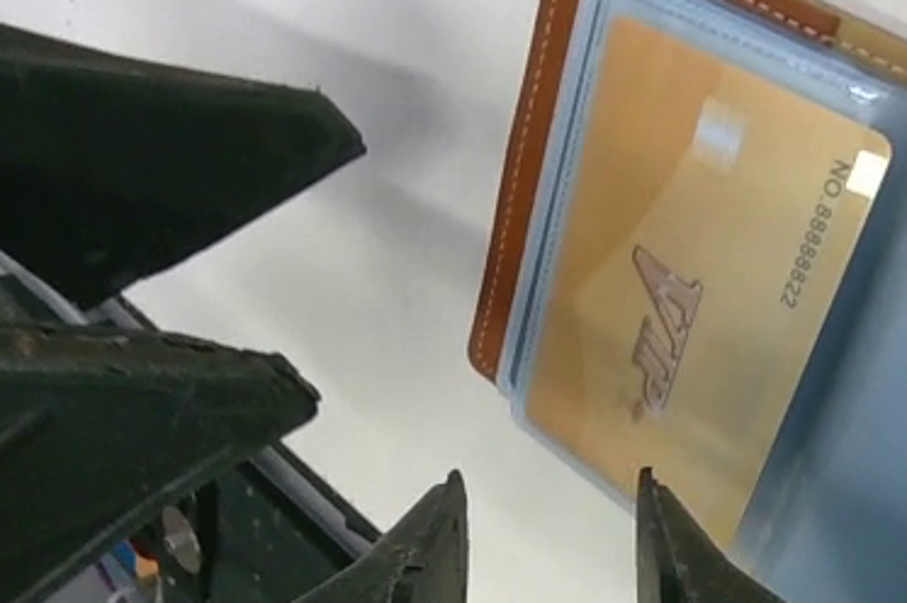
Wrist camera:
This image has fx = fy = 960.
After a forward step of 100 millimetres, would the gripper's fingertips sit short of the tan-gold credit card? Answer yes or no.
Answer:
no
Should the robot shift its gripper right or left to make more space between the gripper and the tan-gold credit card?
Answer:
left
